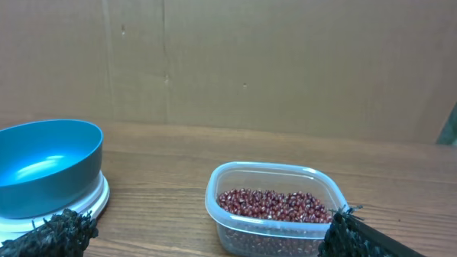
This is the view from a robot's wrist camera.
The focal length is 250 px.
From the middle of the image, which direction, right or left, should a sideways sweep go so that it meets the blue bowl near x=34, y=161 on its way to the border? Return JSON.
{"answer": "left"}
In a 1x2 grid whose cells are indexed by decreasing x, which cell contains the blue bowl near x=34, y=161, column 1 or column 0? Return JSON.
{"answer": "column 1"}
